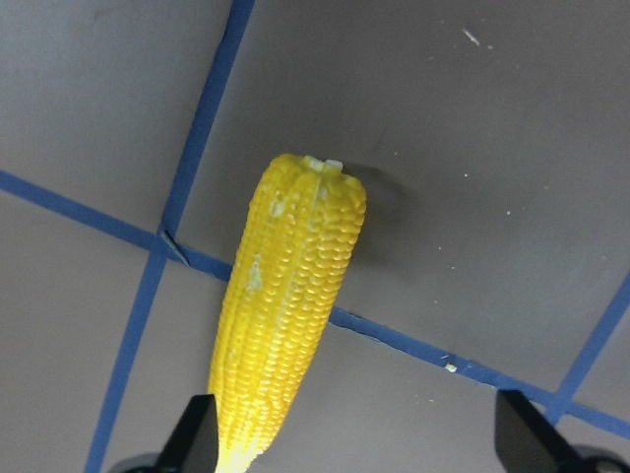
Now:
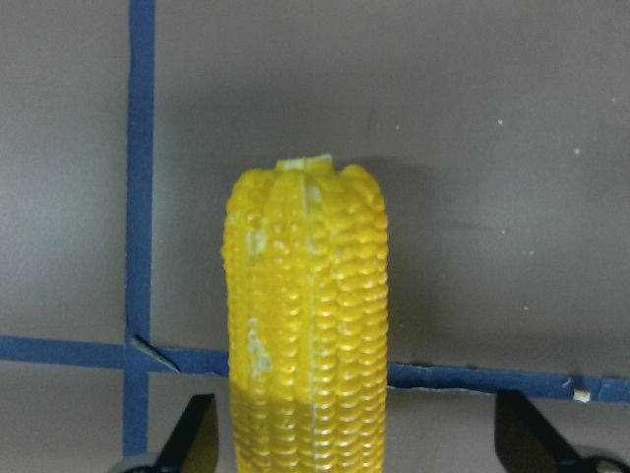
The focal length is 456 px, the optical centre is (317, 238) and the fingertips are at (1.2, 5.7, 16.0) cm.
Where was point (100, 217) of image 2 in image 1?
[165, 139]
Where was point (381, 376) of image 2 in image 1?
[325, 314]
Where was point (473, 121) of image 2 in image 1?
[448, 168]
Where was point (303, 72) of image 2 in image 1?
[344, 88]
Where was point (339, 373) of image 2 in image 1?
[301, 305]
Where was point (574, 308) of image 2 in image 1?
[467, 312]
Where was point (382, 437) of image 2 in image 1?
[314, 350]
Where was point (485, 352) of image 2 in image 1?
[399, 321]
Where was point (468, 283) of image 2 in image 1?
[403, 273]
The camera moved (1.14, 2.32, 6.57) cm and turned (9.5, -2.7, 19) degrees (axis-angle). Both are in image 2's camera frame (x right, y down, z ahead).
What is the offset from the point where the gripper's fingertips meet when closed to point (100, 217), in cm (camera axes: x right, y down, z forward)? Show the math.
Same point in image 1: (165, 139)
Lens distortion: small
Corrected for the turn = (165, 139) rotated by (-9.5, 2.7, -19) degrees = (179, 265)
Parallax in x = 179 - 100 = 79 px
Pixels from centre = 179 - 317 = -138 px
Depth = (focal length · move right - pixels from centre · move ahead) / parallax = (456 · 1.14 - (-138) · 6.57) / 79 = (519.84 - (-906.66)) / 79 = 1426.5 / 79 = 18.1 cm
Right of the camera = (x - centre x) · depth / focal length = (100 - 317) · 18.1 / 456 = -8.6 cm
Down from the camera = (y - centre y) · depth / focal length = (217 - 238) · 18.1 / 456 = -0.8 cm
Offset = (right, down, depth) - fingertips = (-8.6, -0.8, 18.1) - (1.2, 5.7, 16.0) = (-9.8, -6.5, 2.1) cm
Between the fingers? no
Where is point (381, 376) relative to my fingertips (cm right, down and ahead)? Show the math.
Same point in image 1: (325, 314)
Lens distortion: small
Corrected for the turn = (325, 314) rotated by (-9.5, 2.7, -19) degrees = (385, 383)
Parallax in y = 383 - 376 = 7 px, too small to triangulate
Depth by eye ≈ 14.3 cm
Right of the camera = (x - centre x) · depth / focal length = (381 - 317) · 14.3 / 456 = 2.0 cm
Down from the camera = (y - centre y) · depth / focal length = (376 - 238) · 14.3 / 456 = 4.3 cm
Offset = (right, down, depth) - fingertips = (2.0, 4.3, 14.3) - (1.2, 5.7, 16.0) = (0.8, -1.4, -1.7) cm
Between the fingers? maybe
